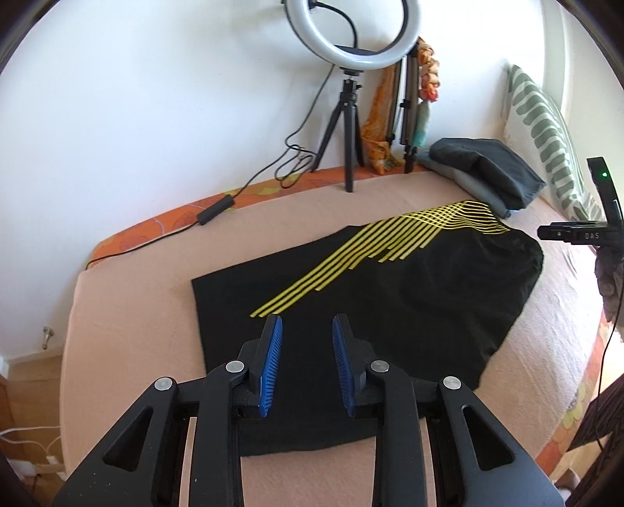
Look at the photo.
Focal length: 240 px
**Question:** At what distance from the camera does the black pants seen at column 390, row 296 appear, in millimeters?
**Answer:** The depth is 238mm.

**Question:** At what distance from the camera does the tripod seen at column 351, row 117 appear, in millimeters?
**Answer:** The depth is 362mm.

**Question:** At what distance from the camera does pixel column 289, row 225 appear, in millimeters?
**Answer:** The depth is 352mm.

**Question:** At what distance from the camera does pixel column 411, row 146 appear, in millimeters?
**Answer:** The depth is 414mm.

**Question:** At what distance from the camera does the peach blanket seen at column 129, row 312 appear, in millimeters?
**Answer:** The depth is 247mm.

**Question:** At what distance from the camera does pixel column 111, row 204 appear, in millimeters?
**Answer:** The depth is 349mm.

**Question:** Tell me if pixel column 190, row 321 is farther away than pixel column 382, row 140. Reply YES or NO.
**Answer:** NO

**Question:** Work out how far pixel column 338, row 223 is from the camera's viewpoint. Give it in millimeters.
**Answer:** Pixel column 338, row 223 sits about 349mm away.

